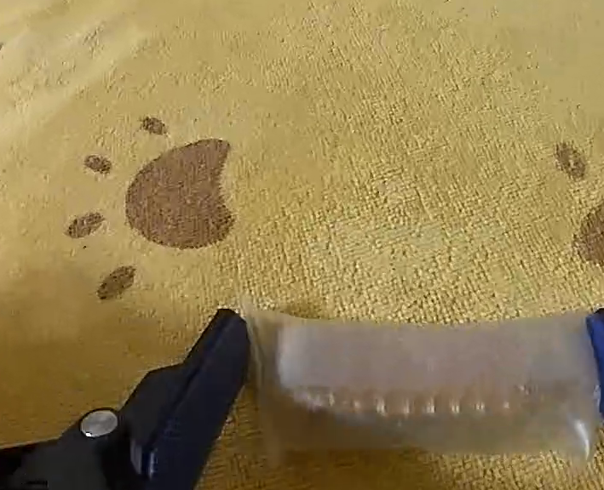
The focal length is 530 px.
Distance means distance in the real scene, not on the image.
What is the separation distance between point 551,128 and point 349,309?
86 millimetres

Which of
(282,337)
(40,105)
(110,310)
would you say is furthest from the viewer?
(40,105)

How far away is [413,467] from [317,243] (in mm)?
64

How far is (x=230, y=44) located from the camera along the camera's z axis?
0.200 m

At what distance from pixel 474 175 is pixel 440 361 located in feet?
0.210

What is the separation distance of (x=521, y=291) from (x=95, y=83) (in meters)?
0.180

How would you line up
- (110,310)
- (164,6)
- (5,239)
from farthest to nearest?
1. (164,6)
2. (5,239)
3. (110,310)

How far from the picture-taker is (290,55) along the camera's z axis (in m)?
0.189

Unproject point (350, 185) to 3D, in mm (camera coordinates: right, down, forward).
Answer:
(14, -17, 151)

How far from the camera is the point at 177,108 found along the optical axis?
183mm

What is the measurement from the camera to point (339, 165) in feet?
0.512

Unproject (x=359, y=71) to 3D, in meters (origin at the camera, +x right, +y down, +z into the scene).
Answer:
(0.019, -0.061, 0.177)

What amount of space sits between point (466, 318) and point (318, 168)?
64 millimetres

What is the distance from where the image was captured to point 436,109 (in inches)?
6.36

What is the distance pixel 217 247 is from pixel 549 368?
0.093 m

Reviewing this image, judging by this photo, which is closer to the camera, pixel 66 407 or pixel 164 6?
pixel 66 407

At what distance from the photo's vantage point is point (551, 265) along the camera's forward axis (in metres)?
0.125

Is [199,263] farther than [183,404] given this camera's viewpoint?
Yes

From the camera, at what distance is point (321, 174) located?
0.510 ft

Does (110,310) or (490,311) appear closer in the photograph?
(490,311)

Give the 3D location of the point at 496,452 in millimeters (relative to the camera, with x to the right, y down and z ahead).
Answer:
(40, 47, 104)

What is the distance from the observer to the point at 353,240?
142 mm

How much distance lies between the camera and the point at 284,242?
145 millimetres
